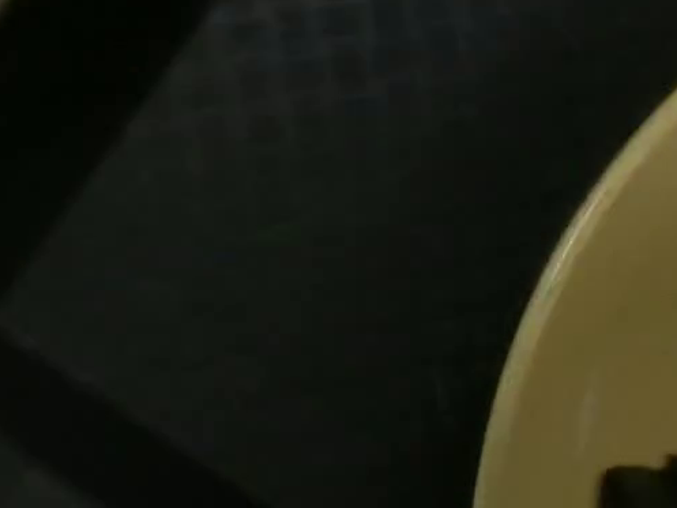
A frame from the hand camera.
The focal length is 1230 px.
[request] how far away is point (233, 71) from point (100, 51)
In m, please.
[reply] 0.029 meters.
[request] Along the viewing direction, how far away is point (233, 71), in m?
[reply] 0.272 meters.
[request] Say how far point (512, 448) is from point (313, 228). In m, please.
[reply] 0.081 meters.
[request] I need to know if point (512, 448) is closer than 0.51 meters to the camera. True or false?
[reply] True.
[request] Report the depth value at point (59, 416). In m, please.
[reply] 0.263 meters.
